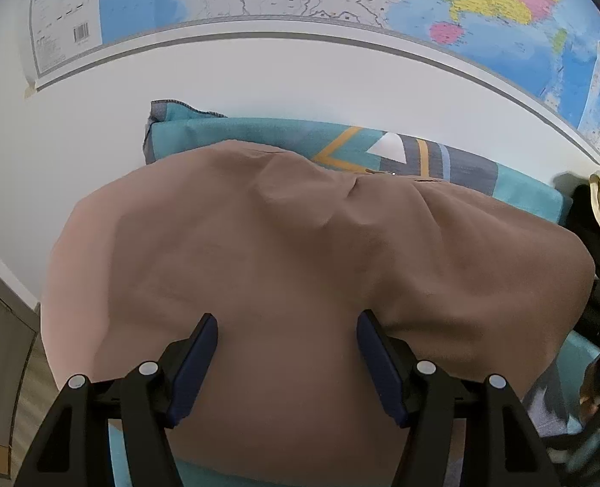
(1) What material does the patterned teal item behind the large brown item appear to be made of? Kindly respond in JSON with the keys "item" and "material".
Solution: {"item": "patterned teal item", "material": "fabric"}
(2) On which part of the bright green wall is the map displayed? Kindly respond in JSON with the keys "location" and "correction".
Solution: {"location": "along the top of the view", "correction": "The wall is white rather than bright green."}
(3) How far away from the viewer does point (391, 231) sit? Roughly is fine.
Solution: approx. 132mm
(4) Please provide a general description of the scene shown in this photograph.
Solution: A large, rounded brown item with a smooth, creased surface rests on teal patterned fabric, with two dark gripper fingers in the foreground. Behind it is a white wall, on which part of a colourful map is visible along the top of the view.
(5) What is the distance between the camera and the teal patterned blanket seen at (242, 130)? Roughly is fine.
Solution: approx. 245mm
(6) How far from the camera would you say point (227, 427) is? Roughly is fine.
Solution: approx. 91mm
(7) farther from camera: point (106, 157) or point (216, 197)?
Solution: point (106, 157)
